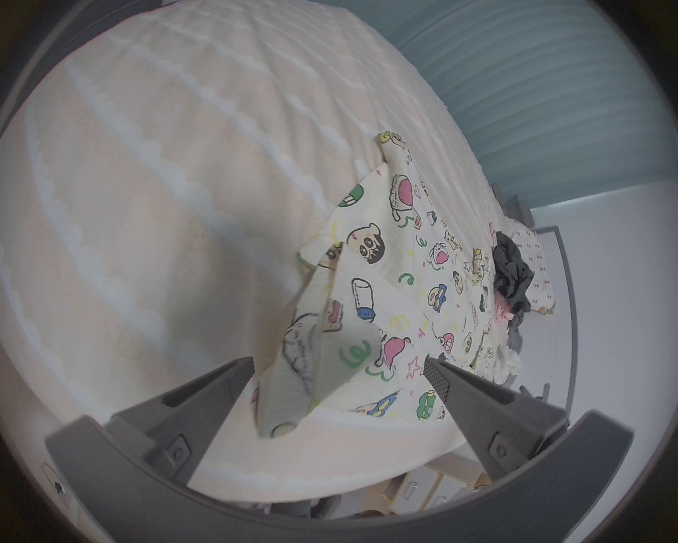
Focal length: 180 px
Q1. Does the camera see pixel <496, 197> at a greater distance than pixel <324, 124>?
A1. Yep

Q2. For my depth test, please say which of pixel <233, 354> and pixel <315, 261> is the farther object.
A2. My answer is pixel <315, 261>.

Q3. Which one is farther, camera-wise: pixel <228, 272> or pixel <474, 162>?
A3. pixel <474, 162>

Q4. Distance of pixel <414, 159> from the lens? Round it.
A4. Roughly 0.29 metres.

